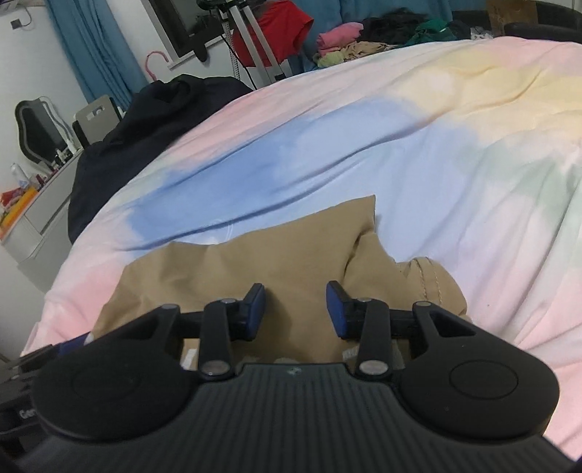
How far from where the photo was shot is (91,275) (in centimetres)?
27.5

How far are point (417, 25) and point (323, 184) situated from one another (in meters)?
1.179

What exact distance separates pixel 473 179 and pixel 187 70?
1.788 metres

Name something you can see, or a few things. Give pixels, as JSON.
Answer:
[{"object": "white dresser", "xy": [32, 226]}]

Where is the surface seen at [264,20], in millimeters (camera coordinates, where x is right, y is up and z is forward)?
(-130, 874, 893)

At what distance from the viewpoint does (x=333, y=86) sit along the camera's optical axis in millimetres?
410

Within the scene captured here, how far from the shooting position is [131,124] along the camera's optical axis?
1.419 feet

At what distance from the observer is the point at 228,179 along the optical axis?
30.7cm

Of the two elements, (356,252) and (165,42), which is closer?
(356,252)

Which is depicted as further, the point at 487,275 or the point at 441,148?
the point at 441,148

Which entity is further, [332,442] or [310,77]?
[310,77]

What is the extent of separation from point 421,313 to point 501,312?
0.250 ft

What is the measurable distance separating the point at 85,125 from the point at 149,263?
4.088 ft

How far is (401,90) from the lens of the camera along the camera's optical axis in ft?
0.977

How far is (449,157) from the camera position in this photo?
0.690ft

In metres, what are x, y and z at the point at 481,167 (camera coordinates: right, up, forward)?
(0.159, 0.051, 0.188)

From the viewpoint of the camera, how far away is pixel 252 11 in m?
0.887

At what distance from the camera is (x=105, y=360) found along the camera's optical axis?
4.8cm
